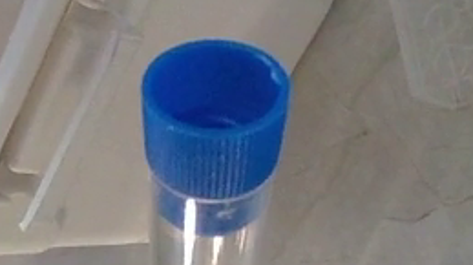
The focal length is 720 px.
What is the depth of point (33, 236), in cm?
34.9
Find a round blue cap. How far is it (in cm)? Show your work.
Location: (216, 97)
Endpoints: (216, 41), (216, 198)
Size in pixels = 198 − 41 = 157 px
True size ≈ 1.7 cm
Depth = focal length × true size ÷ size in pixels = 720 × 1.7 ÷ 157 = 7.8 cm
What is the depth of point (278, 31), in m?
0.361
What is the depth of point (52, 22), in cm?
26.8
